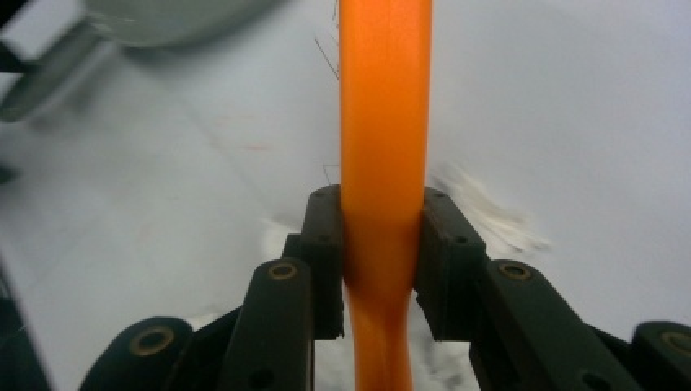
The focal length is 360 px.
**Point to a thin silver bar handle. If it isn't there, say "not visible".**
not visible

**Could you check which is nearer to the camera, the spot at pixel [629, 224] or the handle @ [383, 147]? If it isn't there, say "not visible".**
the handle @ [383, 147]

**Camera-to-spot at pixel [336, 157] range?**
8.7 inches

